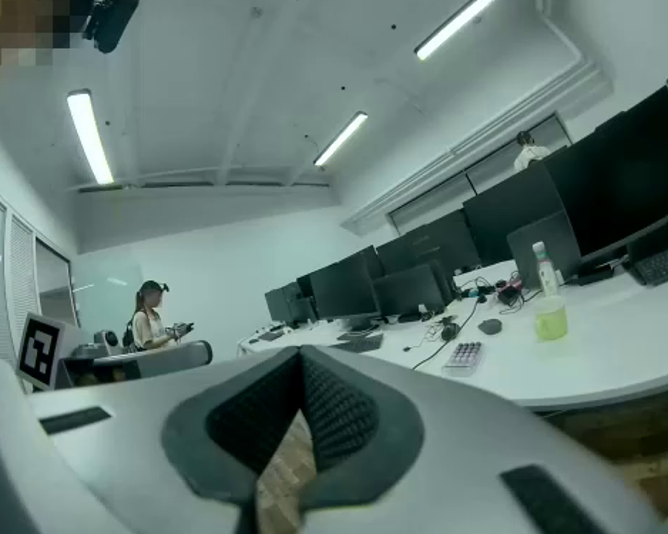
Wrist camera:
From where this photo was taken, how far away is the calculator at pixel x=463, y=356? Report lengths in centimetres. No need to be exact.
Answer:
57 centimetres
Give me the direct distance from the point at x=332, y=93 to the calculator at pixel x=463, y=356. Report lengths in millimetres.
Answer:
3304 millimetres
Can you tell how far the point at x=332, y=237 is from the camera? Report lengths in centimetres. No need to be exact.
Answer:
430 centimetres
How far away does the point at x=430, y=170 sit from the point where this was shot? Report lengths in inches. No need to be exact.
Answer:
124 inches
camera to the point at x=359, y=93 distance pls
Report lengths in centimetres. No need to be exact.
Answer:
258 centimetres
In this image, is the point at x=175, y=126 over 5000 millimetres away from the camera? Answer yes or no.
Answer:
no
